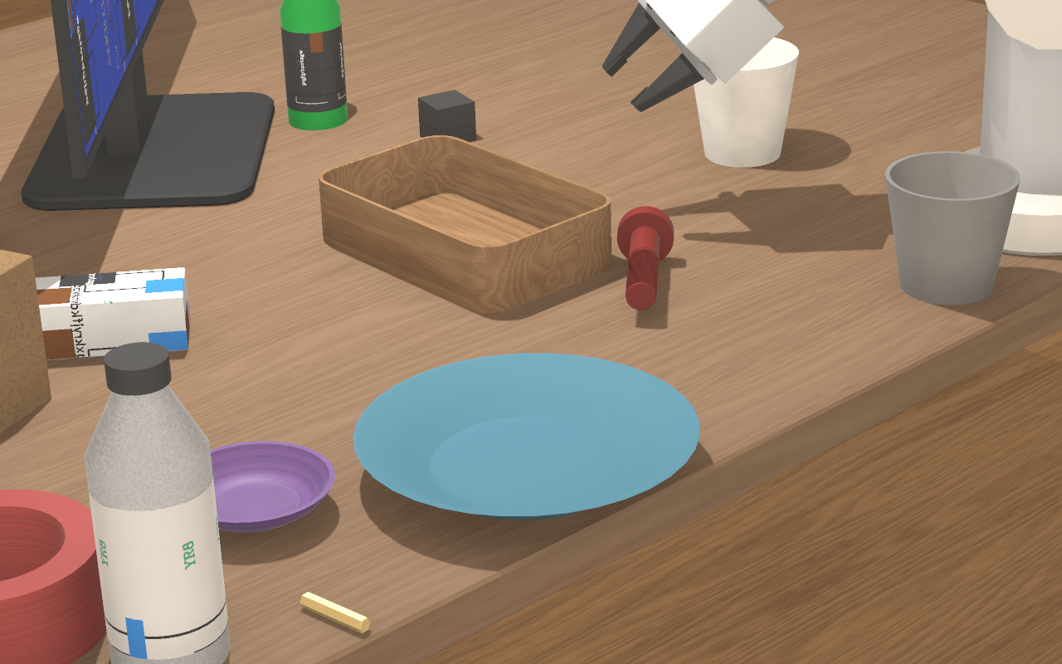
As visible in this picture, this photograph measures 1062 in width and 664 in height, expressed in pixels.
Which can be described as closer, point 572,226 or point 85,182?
point 572,226

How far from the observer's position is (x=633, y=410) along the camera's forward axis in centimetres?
133.4

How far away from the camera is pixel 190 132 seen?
1781mm

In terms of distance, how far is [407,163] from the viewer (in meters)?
1.647

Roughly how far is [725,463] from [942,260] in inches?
9.78

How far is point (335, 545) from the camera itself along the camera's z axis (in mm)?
1232

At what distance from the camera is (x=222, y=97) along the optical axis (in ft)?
6.074

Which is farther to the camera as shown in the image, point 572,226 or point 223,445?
point 572,226

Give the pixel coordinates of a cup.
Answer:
(748, 109)

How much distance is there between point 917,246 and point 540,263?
0.794 ft

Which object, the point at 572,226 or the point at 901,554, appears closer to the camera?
the point at 572,226

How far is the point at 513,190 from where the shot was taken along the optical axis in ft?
5.302

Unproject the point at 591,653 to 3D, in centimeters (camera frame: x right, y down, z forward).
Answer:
(6.0, 31.5, 225.7)

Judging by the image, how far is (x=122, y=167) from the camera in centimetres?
171.8

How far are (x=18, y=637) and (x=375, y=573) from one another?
0.627 feet

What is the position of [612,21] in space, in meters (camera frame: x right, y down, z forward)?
(0.072, -0.274, 2.031)

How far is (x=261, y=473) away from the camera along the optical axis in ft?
4.242

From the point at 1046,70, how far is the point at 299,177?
1.811 feet
